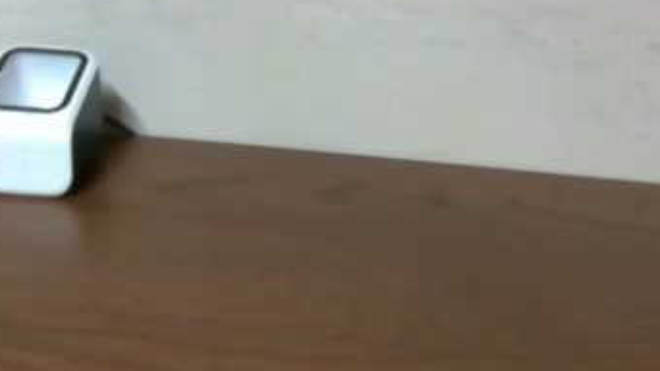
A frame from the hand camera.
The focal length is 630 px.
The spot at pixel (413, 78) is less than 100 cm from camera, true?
Yep
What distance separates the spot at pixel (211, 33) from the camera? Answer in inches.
Approx. 22.2 in
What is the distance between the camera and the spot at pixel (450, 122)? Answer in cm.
Approx. 59.2 cm
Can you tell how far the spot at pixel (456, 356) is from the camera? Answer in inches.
Approx. 14.0 in
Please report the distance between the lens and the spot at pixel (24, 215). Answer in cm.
Approx. 45.4 cm
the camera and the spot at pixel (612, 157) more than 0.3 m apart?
Yep
